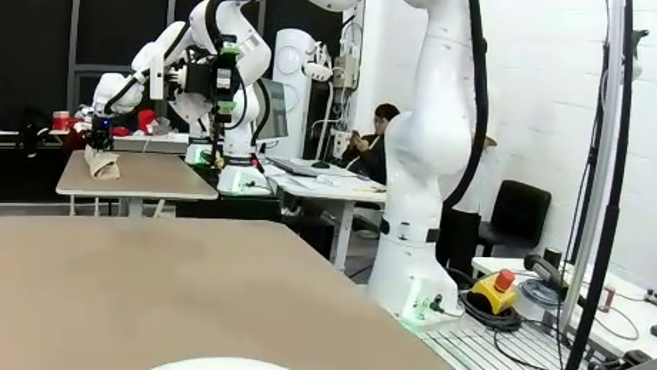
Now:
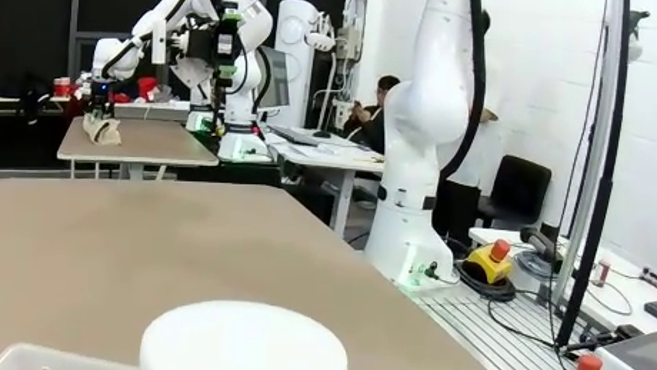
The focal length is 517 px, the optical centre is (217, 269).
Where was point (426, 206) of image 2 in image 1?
[429, 238]
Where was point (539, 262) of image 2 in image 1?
[543, 289]
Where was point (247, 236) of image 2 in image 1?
[249, 275]
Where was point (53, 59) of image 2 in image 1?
[52, 92]
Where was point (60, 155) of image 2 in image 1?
[59, 190]
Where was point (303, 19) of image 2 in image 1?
[300, 49]
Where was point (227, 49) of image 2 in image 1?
[226, 83]
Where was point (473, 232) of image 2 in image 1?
[476, 261]
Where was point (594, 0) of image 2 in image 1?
[593, 21]
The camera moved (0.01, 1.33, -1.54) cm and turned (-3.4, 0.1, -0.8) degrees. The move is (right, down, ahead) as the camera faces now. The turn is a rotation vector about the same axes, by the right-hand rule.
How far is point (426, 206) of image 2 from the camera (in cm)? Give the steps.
In image 1: (429, 238)
Lens distortion: too large to triangulate
Estimated depth ≈ 91.6 cm
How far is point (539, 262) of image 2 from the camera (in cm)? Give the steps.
In image 1: (543, 289)
Lens distortion: too large to triangulate
Estimated depth ≈ 102.2 cm
